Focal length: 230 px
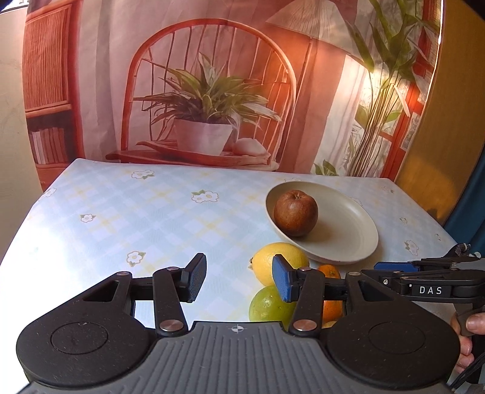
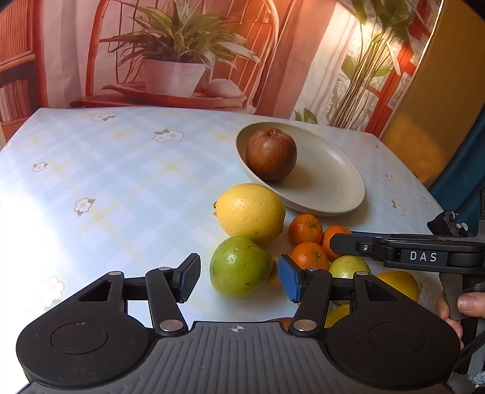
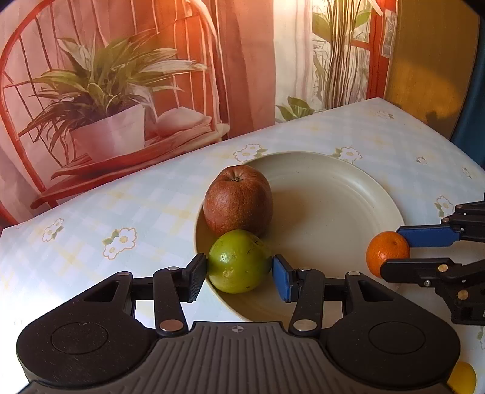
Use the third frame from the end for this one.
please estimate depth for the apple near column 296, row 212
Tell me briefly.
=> From where the picture was taken, the apple near column 296, row 212 is about 0.293m away.
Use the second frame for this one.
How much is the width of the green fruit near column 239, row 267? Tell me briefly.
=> The width across the green fruit near column 239, row 267 works out to 0.039m.
